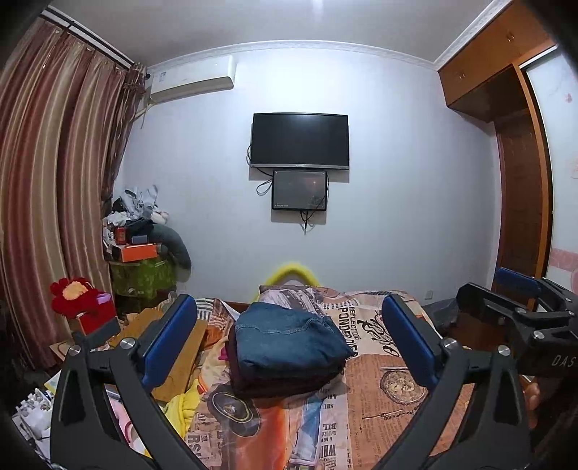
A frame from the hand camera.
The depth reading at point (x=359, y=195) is 5.3 feet.
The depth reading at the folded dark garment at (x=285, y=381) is 1.3 feet.
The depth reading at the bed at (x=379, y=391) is 1.3 feet.
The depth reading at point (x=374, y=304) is 3.0 feet.
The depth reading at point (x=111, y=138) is 4.4 feet.
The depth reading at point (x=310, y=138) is 5.0 feet.
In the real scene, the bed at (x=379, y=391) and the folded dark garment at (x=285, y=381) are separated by 0.8 feet, point to point.
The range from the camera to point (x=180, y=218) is 5.5 feet.
